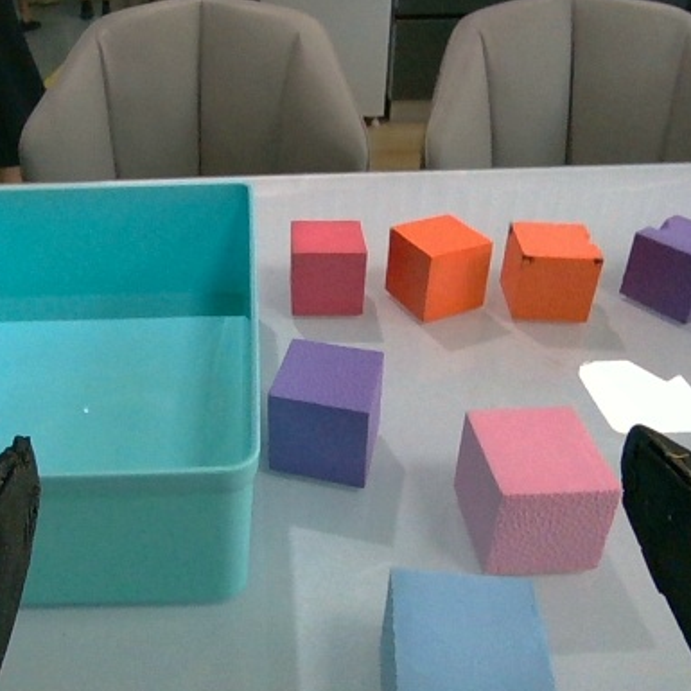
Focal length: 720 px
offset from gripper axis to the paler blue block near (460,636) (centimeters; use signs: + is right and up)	[8, -19]
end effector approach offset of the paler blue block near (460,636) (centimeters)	9
